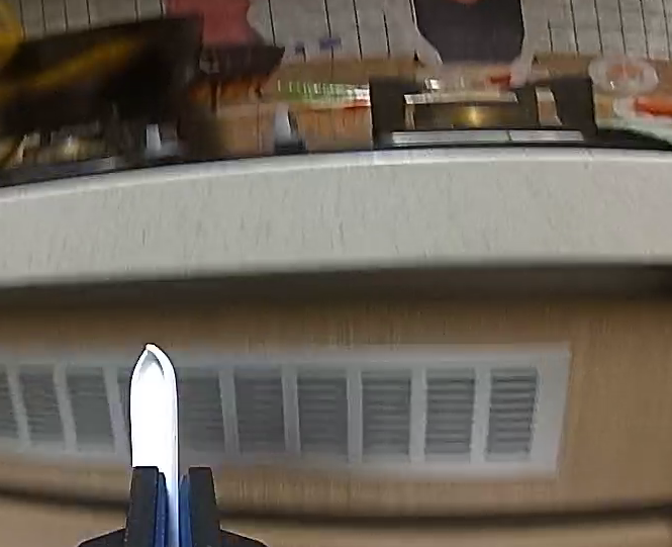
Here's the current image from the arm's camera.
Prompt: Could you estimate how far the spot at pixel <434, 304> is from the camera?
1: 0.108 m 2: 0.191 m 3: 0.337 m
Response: 3

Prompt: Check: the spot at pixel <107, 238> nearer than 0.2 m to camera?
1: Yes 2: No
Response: 2

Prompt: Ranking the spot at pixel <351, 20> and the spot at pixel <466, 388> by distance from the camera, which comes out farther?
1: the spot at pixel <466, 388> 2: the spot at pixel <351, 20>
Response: 2

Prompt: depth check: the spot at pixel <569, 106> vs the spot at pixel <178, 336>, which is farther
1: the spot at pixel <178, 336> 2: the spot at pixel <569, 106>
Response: 2

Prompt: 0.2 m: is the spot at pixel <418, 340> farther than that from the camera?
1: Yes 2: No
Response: 1

